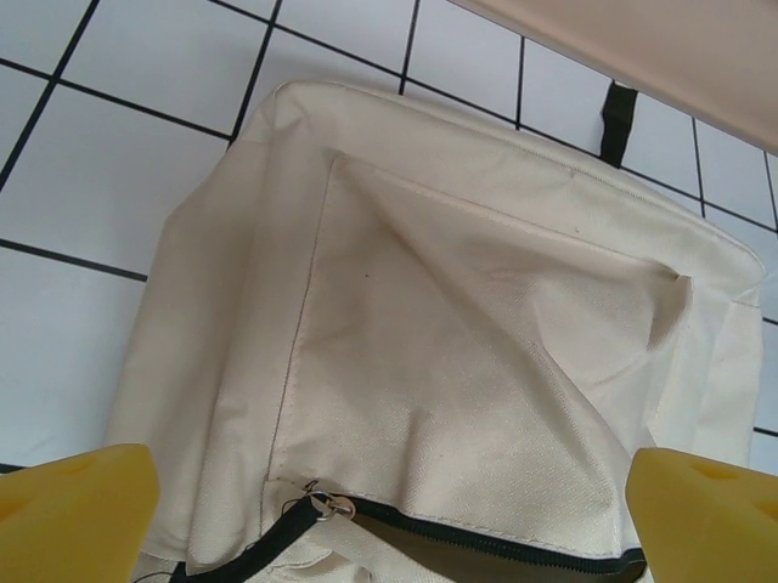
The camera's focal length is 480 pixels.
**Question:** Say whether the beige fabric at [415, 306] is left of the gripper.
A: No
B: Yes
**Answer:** A: No

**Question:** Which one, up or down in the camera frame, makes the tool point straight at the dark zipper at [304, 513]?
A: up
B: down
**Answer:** B: down

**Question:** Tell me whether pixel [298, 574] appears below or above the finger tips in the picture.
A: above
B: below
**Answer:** B: below

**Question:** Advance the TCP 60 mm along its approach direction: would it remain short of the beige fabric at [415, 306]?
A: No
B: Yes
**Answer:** B: Yes

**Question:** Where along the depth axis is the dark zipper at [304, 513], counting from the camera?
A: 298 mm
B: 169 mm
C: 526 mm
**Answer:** B: 169 mm

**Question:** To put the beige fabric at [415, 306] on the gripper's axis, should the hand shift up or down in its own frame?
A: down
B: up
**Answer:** A: down

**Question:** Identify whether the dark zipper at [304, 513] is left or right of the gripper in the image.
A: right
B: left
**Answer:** B: left

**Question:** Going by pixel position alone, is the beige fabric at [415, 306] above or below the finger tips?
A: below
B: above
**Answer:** B: above

